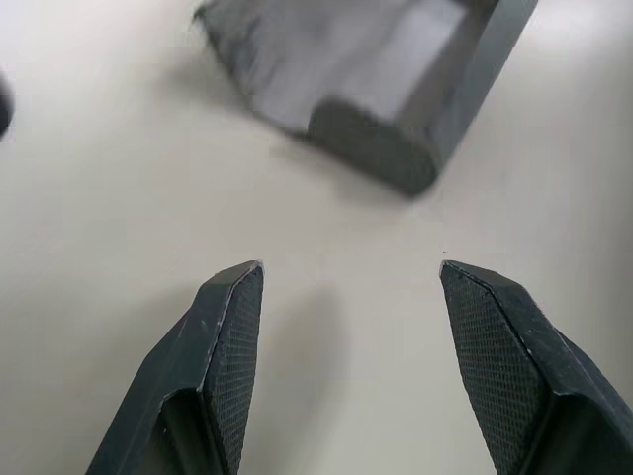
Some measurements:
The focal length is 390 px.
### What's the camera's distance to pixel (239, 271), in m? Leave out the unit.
0.092

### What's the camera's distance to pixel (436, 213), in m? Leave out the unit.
0.155

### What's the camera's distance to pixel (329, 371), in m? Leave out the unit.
0.118

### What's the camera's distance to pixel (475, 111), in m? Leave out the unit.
0.169

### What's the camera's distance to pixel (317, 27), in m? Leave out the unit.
0.204

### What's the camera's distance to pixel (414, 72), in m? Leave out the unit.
0.195

